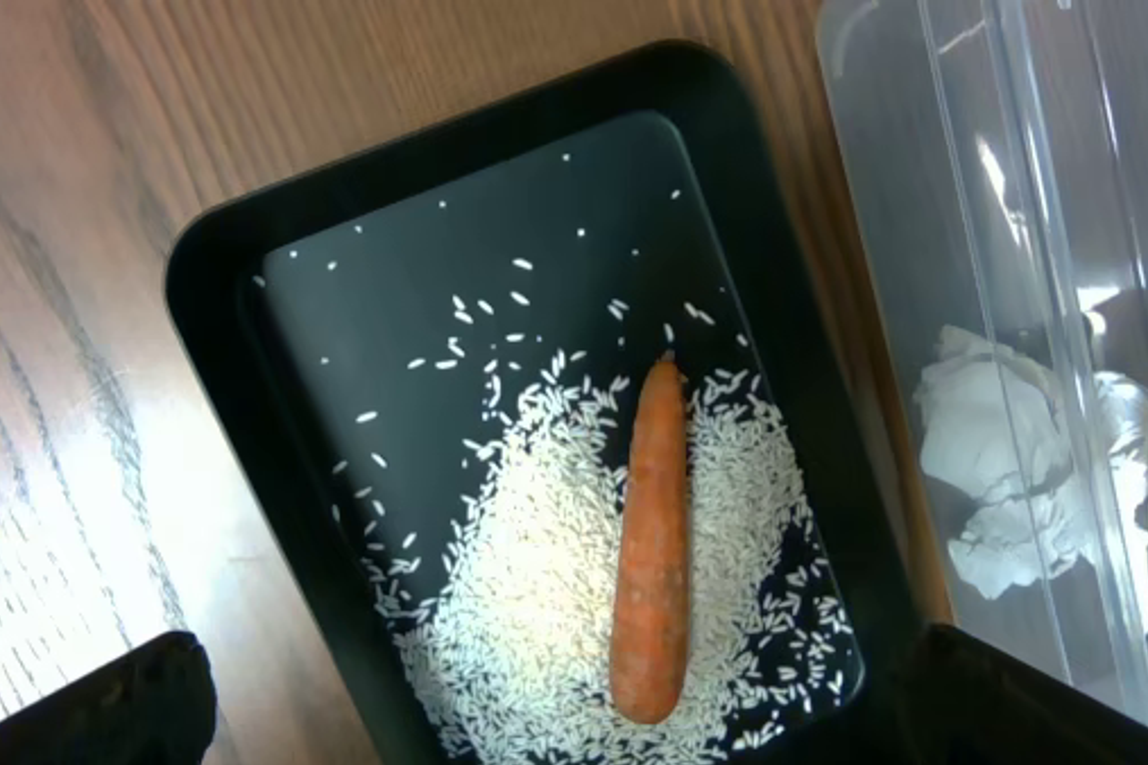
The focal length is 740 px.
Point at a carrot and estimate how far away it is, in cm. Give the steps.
Location: (653, 587)
Edges: (647, 723), (655, 365)
Span in the image = √((655 - 647)² + (723 - 365)²) = 358 px
Actual span ≈ 12.8 cm
Depth = focal length × actual span / span in the image = 740 × 12.8 / 358 = 26.5 cm
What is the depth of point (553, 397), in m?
0.27
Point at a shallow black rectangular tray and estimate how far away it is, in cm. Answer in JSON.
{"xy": [648, 114], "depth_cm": 26.1}
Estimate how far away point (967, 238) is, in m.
0.23
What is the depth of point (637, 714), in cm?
26.3
